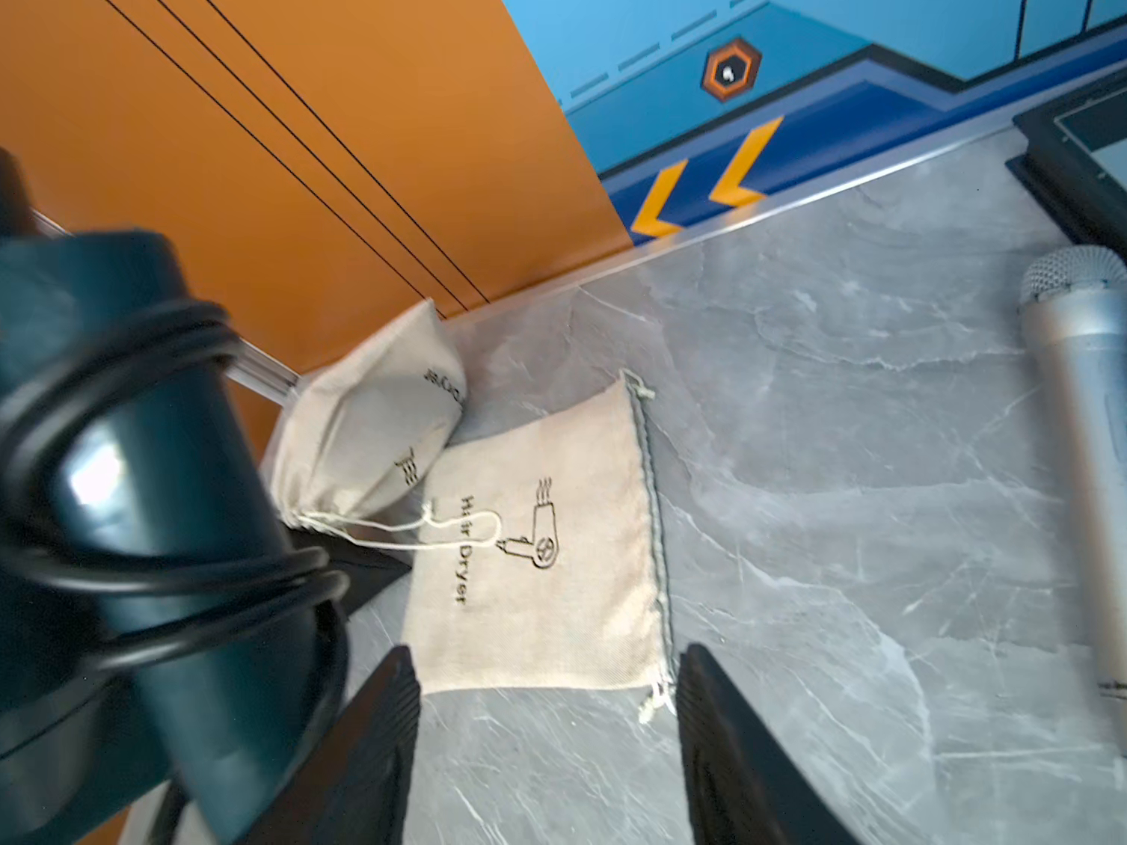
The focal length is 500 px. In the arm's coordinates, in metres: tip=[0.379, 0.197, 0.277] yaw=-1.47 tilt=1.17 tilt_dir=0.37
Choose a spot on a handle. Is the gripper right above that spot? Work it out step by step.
Handle: pixel (178, 490)
Spot straight below the gripper: (801, 741)
Error right in the picture ≈ -0.050 m
Error up in the picture ≈ 0.025 m
Picture right, in the arm's axes = (cos(yaw), sin(yaw)) = (cos(-1.47), sin(-1.47)) = (0.101, -0.995)
Picture up, in the arm's axes = (-sin(yaw), cos(yaw)) = (0.995, 0.101)
Move = error right · picture right + error up · picture up = -0.050 · (0.101, -0.995) + 0.025 · (0.995, 0.101) = (0.020, 0.052) m
Target = tip + move = (0.379, 0.197) + (0.020, 0.052) = (0.399, 0.249) m
Distance to move = √(0.020² + 0.052²) = 0.056 m
Lined up (within 0.02 m)? 0.056 ≥ 0.02, so no
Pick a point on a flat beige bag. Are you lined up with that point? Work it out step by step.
Flat beige bag: pixel (543, 568)
Spot straight below the gripper: (801, 741)
Error right in the picture ≈ -0.164 m
Error up in the picture ≈ 0.112 m
Picture right, in the arm's axes = (cos(yaw), sin(yaw)) = (cos(-1.47), sin(-1.47)) = (0.101, -0.995)
Picture up, in the arm's axes = (-sin(yaw), cos(yaw)) = (0.995, 0.101)
Move = error right · picture right + error up · picture up = -0.164 · (0.101, -0.995) + 0.112 · (0.995, 0.101) = (0.095, 0.174) m
Target = tip + move = (0.379, 0.197) + (0.095, 0.174) = (0.474, 0.371) m
Distance to move = √(0.095² + 0.174²) = 0.198 m
Lined up (within 0.02 m)? 0.198 ≥ 0.02, so no
